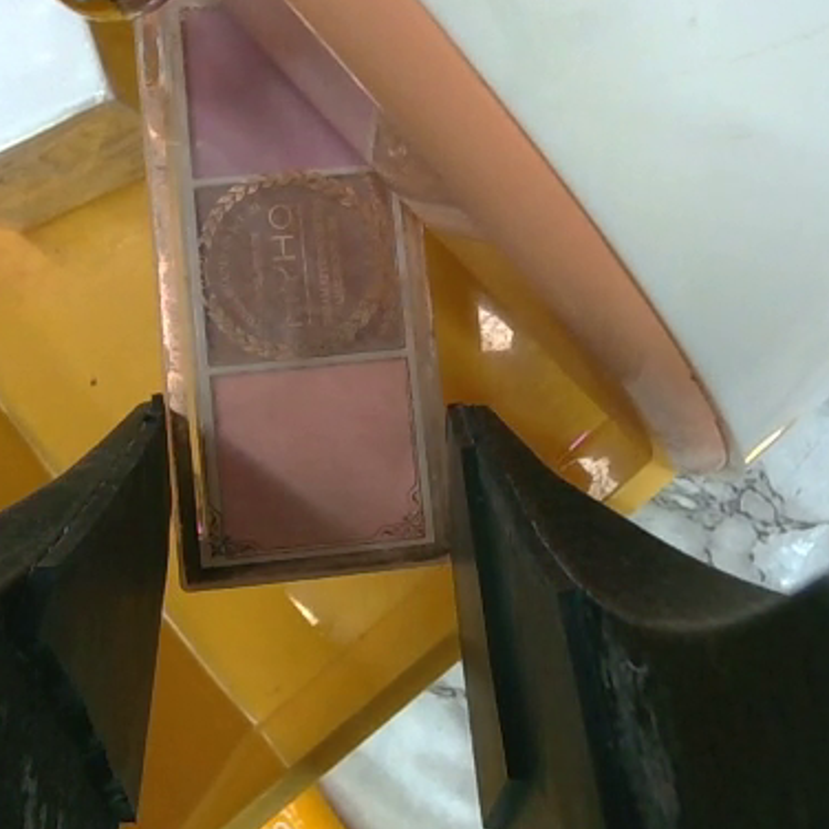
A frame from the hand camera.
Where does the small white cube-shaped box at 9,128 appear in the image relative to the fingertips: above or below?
In the image, the small white cube-shaped box at 9,128 is above the fingertips.
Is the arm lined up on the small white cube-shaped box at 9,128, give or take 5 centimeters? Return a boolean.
false
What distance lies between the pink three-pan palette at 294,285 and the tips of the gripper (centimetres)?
2.6 centimeters in a straight line.
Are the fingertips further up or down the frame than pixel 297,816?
In the frame, the fingertips appear further up.
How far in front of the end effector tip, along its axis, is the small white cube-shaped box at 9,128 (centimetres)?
Roughly 7.0 centimeters.
